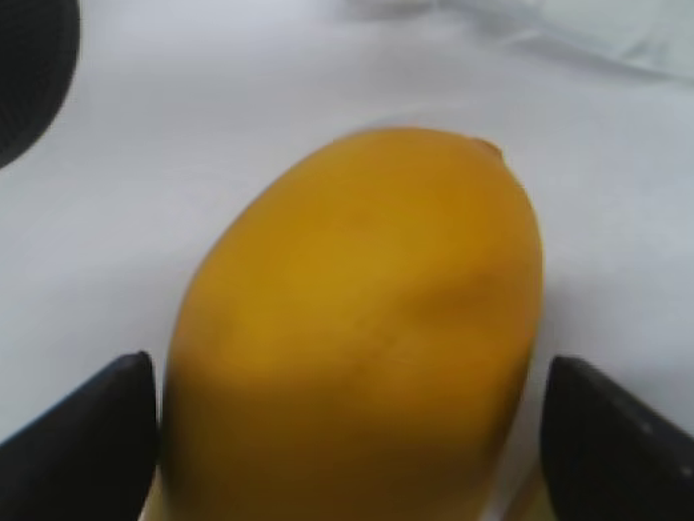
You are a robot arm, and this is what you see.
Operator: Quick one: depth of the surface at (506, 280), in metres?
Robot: 0.108 metres
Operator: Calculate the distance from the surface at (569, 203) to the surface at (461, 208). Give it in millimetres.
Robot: 51 millimetres
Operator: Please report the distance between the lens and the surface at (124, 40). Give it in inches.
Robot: 6.2 inches
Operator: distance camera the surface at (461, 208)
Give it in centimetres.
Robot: 10.6 centimetres
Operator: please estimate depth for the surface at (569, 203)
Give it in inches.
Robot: 5.8 inches
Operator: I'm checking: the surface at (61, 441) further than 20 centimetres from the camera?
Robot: No
